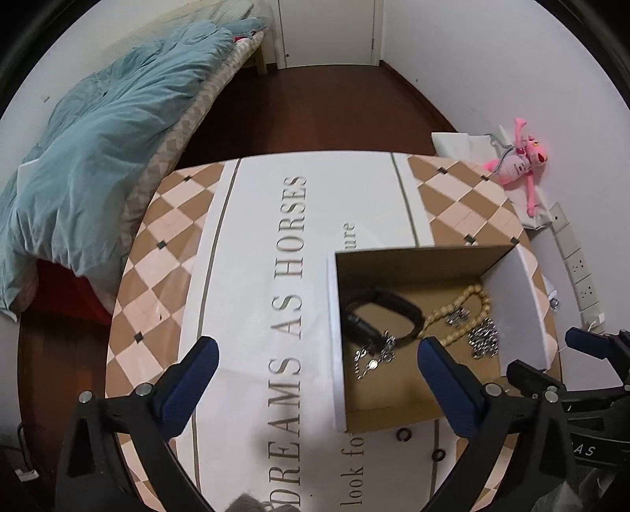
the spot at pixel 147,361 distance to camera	7.9 inches.
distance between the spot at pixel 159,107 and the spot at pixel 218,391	20.4 inches.
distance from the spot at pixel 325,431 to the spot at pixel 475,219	11.8 inches.
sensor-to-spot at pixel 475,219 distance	10.4 inches.
